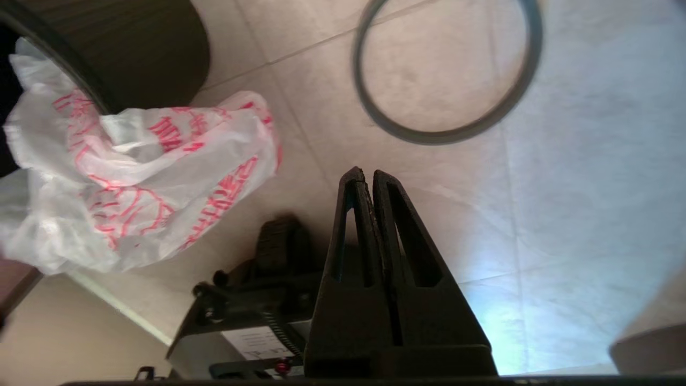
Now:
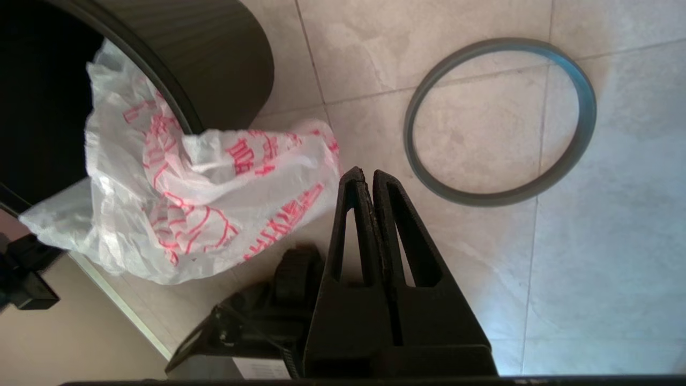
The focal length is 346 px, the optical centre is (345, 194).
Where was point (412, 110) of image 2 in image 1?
[357, 54]
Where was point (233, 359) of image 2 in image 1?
[223, 333]
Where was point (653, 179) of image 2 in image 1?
[613, 85]
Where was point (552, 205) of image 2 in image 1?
[518, 130]
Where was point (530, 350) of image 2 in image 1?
[526, 282]
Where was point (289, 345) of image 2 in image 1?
[274, 310]
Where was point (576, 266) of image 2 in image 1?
[555, 190]
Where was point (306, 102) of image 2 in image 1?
[249, 66]
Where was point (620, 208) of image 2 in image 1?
[587, 122]
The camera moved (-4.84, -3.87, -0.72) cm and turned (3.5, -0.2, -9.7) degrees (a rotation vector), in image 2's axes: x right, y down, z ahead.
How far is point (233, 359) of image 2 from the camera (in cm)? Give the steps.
Match in image 1: (223, 333)
Lens distortion: small
Corrected for the turn = (223, 333) rotated by (-3.5, 0.2, 9.7) degrees = (197, 335)
Parallax in x = 197 - 233 = -36 px
Pixels from centre = 197 - 345 = -148 px
Depth = (focal length * move right - pixels from centre * move ahead) / parallax = (346 * (-4.84) - (-148) * (-0.72)) / (-36) = (-1674.64 - 106.56) / (-36) = -1781.2 / (-36) = 49.5 cm
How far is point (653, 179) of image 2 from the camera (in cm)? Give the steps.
Match in image 1: (613, 85)
Lens distortion: small
Corrected for the turn = (613, 85) rotated by (-3.5, 0.2, 9.7) degrees = (624, 153)
Parallax in x = 624 - 653 = -29 px
Pixels from centre = 624 - 345 = 279 px
Depth = (focal length * move right - pixels from centre * move ahead) / parallax = (346 * (-4.84) - 279 * (-0.72)) / (-29) = (-1674.64 - (-200.88)) / (-29) = -1473.76 / (-29) = 50.8 cm
